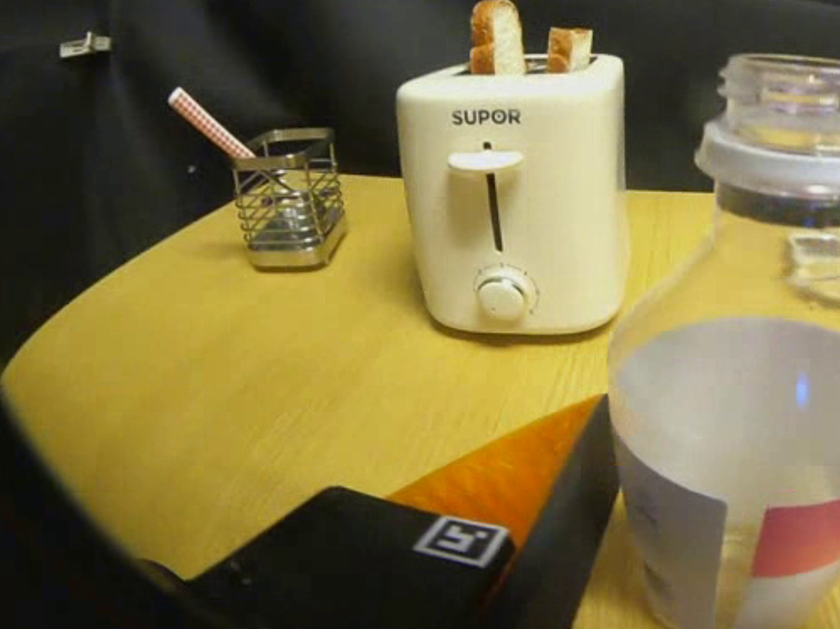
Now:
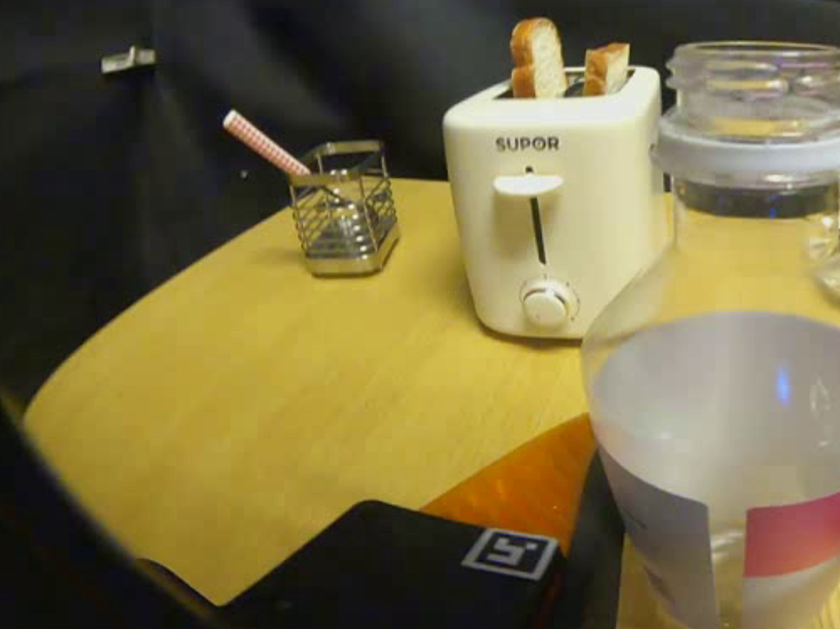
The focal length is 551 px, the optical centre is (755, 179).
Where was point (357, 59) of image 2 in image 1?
[312, 49]
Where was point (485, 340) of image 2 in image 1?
[436, 337]
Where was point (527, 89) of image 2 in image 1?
[486, 68]
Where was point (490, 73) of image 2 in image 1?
[447, 57]
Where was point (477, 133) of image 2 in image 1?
[432, 106]
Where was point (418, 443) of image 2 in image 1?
[368, 437]
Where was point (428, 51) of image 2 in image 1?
[383, 40]
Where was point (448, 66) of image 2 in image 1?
[403, 56]
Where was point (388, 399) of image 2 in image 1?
[333, 398]
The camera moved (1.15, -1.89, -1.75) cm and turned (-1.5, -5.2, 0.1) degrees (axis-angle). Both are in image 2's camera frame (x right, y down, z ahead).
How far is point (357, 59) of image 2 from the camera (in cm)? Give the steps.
Match in image 1: (312, 49)
Lens distortion: too large to triangulate
Depth ≈ 53.1 cm
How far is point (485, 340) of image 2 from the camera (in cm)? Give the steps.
Match in image 1: (436, 337)
Lens distortion: too large to triangulate
Depth ≈ 30.3 cm
